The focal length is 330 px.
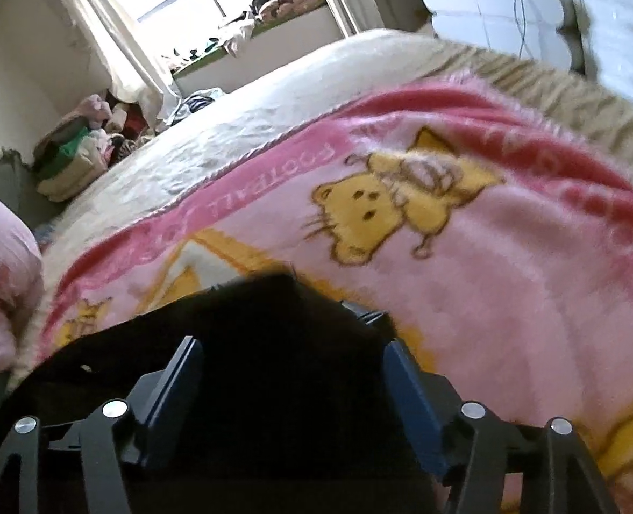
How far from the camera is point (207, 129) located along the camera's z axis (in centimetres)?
104.6

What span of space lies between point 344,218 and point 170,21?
9.740 ft

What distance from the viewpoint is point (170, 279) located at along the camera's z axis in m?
0.45

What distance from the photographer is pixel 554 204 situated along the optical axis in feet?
0.79

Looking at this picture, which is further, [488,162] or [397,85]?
[397,85]

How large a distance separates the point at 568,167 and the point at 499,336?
0.19m

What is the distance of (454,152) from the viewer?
362 millimetres

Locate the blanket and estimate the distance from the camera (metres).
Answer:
(511, 257), 0.235 metres

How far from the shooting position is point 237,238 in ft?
1.44

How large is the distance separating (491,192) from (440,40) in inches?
30.29

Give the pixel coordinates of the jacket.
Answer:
(243, 315)

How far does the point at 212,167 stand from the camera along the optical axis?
2.388 feet

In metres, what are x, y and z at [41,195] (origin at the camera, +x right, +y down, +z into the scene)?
(-1.739, -0.405, 1.535)

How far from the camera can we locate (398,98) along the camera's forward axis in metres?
0.49

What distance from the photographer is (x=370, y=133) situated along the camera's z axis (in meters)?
0.48

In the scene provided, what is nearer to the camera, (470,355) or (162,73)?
(470,355)

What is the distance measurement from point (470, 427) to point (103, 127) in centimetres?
240.9

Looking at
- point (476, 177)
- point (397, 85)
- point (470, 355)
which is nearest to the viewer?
point (470, 355)

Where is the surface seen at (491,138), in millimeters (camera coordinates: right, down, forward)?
(201, -134, 321)
